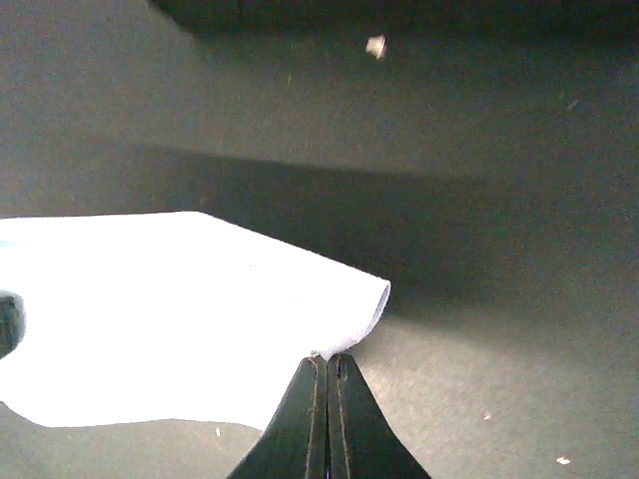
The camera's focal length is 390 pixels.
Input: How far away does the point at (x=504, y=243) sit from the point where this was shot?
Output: 13.5cm
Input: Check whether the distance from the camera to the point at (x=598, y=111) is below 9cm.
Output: no
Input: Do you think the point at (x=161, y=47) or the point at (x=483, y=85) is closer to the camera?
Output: the point at (x=483, y=85)
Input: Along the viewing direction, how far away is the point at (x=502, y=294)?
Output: 13.6cm
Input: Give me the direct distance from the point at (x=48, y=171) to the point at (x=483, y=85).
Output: 17.8cm
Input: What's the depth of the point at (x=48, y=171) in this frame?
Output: 16.8cm
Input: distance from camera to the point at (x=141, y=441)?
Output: 17.1cm
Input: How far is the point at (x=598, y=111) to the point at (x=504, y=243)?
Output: 5.1cm
